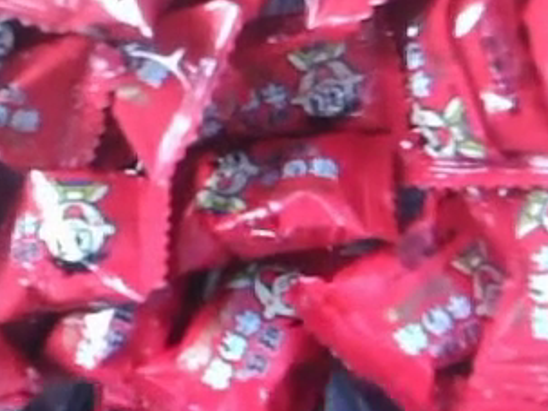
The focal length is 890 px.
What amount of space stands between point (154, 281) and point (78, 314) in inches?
1.09

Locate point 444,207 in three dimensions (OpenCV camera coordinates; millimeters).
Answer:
(28, 0, 152)

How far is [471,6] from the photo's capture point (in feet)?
0.459

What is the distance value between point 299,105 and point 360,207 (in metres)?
0.021

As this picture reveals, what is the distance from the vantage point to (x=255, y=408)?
146 mm

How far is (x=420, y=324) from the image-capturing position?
14.2cm

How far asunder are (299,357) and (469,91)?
0.051 metres

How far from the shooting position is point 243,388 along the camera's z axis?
0.147 meters

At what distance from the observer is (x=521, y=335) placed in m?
0.138

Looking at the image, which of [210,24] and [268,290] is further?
[268,290]

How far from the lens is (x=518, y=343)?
139 mm

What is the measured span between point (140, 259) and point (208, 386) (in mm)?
25

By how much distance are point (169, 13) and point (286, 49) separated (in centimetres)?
2.1

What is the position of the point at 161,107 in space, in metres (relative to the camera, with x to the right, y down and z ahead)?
(-0.017, -0.015, 0.134)

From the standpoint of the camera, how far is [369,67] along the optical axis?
0.499ft

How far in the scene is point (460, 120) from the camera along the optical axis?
142 millimetres

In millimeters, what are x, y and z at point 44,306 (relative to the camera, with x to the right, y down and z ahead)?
(-39, 17, 150)

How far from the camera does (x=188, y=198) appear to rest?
0.146 meters

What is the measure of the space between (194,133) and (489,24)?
0.048 metres
